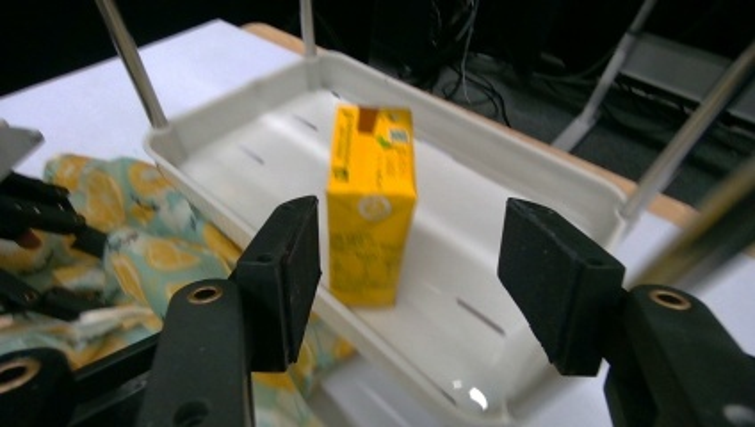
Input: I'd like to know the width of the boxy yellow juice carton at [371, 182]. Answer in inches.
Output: About 1.5in
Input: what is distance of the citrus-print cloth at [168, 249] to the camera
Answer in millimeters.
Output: About 222mm
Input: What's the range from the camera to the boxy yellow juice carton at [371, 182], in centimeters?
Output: About 17.2cm
